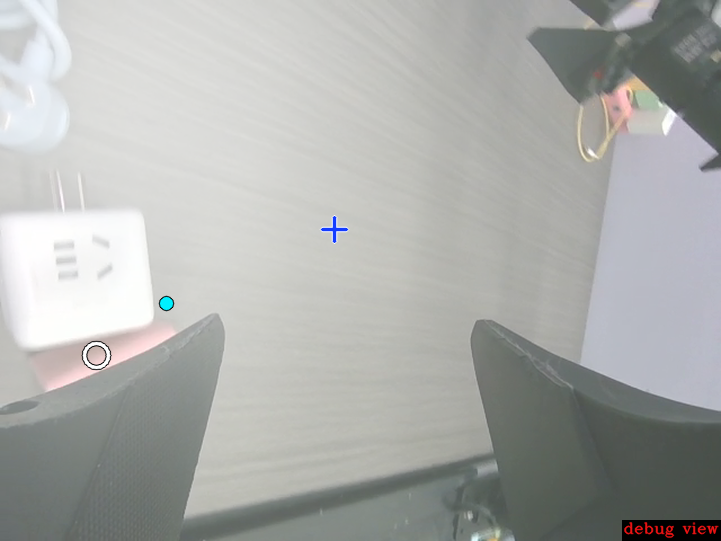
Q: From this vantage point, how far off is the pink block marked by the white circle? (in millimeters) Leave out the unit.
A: 201
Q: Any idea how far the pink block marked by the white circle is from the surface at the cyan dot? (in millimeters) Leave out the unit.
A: 74
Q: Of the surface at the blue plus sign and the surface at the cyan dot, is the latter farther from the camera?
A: no
